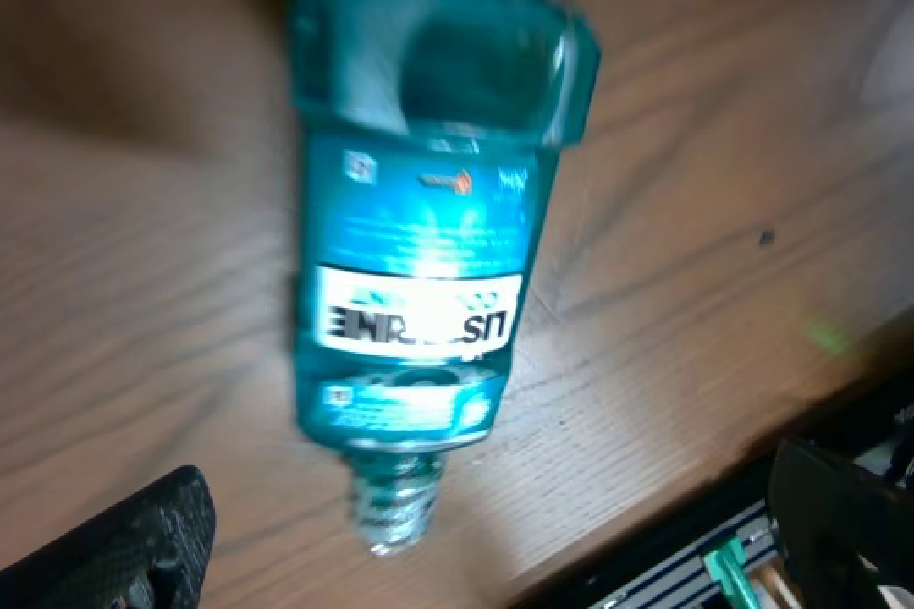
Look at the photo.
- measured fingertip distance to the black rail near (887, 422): 11.5 inches.
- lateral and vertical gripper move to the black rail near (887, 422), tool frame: 8.5 inches right and 4.2 inches down.
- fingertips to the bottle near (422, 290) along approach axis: 2.7 inches.
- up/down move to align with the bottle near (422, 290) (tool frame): 0.4 inches up.
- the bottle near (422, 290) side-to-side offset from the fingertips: 0.6 inches left.
